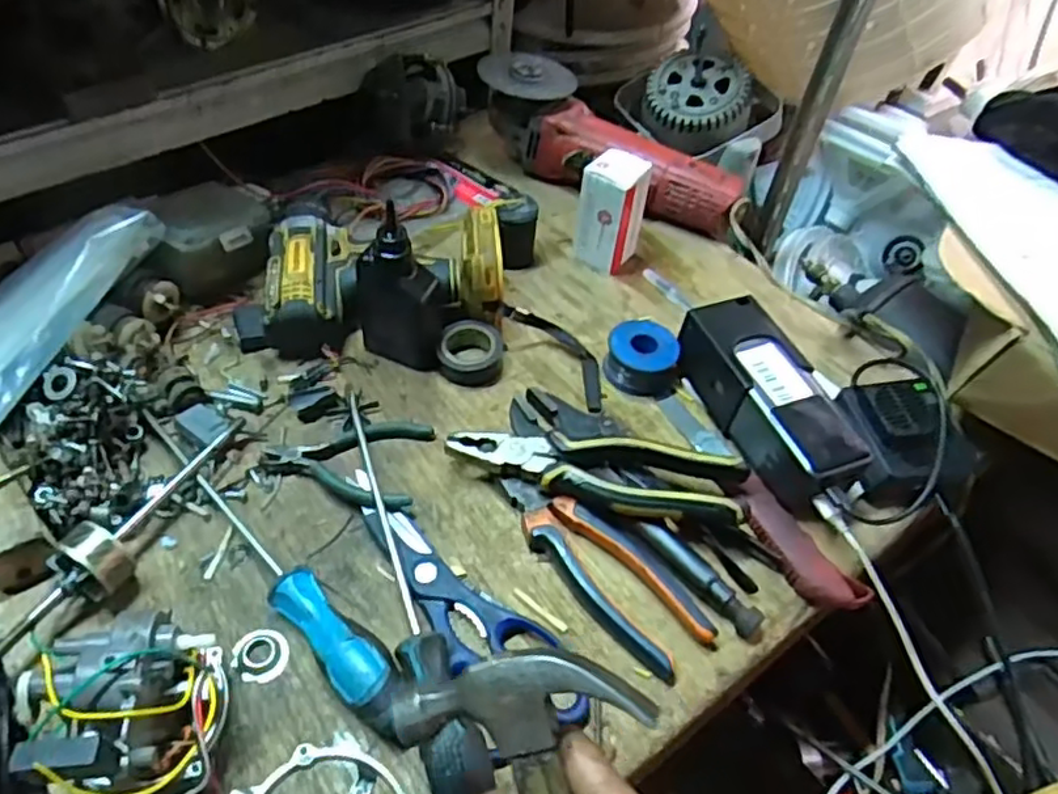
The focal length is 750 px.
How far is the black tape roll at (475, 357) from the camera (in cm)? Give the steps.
Edge pixels: (436, 353), (505, 353)
Actual size across the view ≈ 5.4 cm
Size in the image = 505 - 436 = 69 px
Depth = focal length * actual size / size in the image = 750 * 5.4 / 69 = 58.7 cm
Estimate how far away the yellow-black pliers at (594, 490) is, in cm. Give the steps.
Edge pixels: (457, 455), (744, 504)
Actual size across the view ≈ 19.6 cm
Size in the image = sqrt((744 - 457)^2 + (504 - 455)^2) = 291 px
Depth = focal length * actual size / size in the image = 750 * 19.6 / 291 = 50.5 cm
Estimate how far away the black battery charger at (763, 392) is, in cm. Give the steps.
Edge pixels: (695, 308), (833, 485)
Actual size across the view ≈ 16.2 cm
Size in the image = sqrt((833 - 695)^2 + (485 - 308)^2) = 224 px
Depth = focal length * actual size / size in the image = 750 * 16.2 / 224 = 54.2 cm
